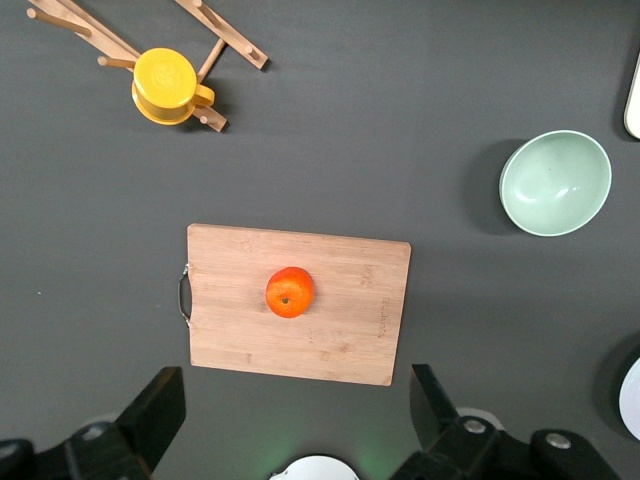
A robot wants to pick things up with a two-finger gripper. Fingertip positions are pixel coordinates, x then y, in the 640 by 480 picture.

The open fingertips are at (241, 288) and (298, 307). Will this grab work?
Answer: No

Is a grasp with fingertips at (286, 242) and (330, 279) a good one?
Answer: No

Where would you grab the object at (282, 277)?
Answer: [[261, 281], [318, 301]]

